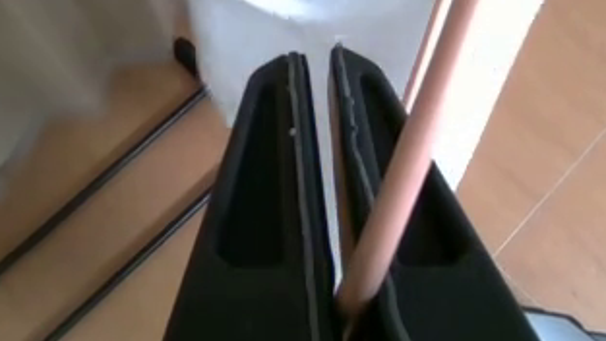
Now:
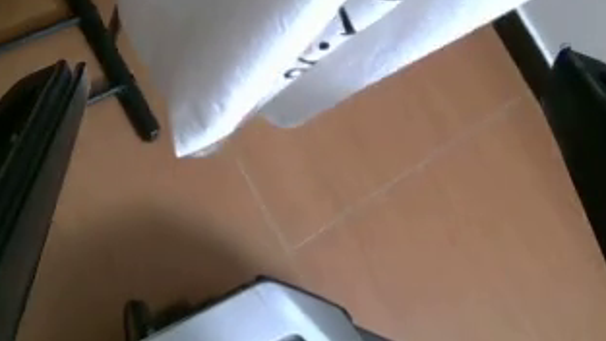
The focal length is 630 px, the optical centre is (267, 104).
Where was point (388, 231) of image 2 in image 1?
[597, 207]
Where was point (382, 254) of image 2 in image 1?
[599, 234]
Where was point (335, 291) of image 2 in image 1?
[557, 289]
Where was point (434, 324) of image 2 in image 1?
out of view
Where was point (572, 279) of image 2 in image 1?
out of view
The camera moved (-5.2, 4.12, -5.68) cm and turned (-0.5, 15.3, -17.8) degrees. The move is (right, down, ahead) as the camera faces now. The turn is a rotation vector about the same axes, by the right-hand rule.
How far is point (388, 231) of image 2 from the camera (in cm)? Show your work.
Match in image 1: (597, 207)
Lens distortion: small
With the camera's turn undone = (597, 207) rotated by (0.5, -15.3, 17.8) degrees = (366, 256)
Parallax in y = 256 − 231 = 25 px
Pixels from centre = 256 − 104 = 152 px
Depth = (focal length × move down − pixels from centre × move ahead) ÷ parallax = (630 × 4.12 − 152 × (-5.68)) ÷ 25 = (2595.6 − (-863.36)) ÷ 25 = 3458.96 ÷ 25 = 138.4 cm
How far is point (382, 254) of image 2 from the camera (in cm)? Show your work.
Match in image 1: (599, 234)
Lens distortion: small
With the camera's turn undone = (599, 234) rotated by (0.5, -15.3, 17.8) degrees = (360, 280)
Parallax in y = 280 − 254 = 26 px
Pixels from centre = 280 − 104 = 176 px
Depth = (focal length × move down − pixels from centre × move ahead) ÷ parallax = (630 × 4.12 − 176 × (-5.68)) ÷ 26 = (2595.6 − (-999.68)) ÷ 26 = 3595.28 ÷ 26 = 138.3 cm
